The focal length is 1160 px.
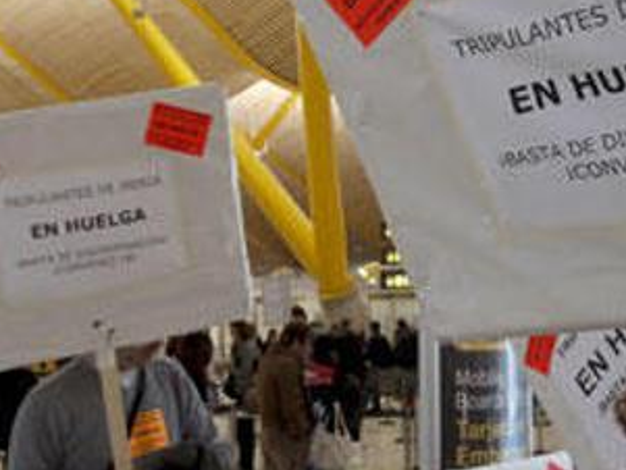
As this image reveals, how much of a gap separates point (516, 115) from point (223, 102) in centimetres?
163

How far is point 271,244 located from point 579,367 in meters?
42.0

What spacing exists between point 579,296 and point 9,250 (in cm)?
190

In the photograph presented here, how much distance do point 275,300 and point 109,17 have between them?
800 centimetres

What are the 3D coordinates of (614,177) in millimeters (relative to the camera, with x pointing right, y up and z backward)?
(392, 74, -1496)

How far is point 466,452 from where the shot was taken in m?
3.78

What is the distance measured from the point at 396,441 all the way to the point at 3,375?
7443 millimetres

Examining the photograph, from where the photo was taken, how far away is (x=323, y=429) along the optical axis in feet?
30.5

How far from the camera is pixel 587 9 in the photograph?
1.49 metres

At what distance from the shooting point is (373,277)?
4153cm

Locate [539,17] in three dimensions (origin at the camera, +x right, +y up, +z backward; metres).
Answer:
(0.30, 0.29, -1.53)

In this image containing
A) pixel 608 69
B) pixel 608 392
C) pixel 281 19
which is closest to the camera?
pixel 608 69

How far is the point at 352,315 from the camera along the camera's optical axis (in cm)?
1759

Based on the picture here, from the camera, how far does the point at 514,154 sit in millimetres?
1589

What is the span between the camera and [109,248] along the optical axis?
10.0ft

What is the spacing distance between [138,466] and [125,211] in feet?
2.18

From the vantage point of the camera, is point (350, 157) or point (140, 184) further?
point (350, 157)

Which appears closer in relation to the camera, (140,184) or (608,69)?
(608,69)

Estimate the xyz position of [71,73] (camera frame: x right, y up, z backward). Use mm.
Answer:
(-5320, 3555, -25900)

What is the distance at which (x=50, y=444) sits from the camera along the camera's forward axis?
2996 mm

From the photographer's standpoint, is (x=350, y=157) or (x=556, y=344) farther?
(x=350, y=157)

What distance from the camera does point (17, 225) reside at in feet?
9.98

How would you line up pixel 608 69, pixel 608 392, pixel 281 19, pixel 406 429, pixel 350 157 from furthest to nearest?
pixel 350 157
pixel 281 19
pixel 406 429
pixel 608 392
pixel 608 69
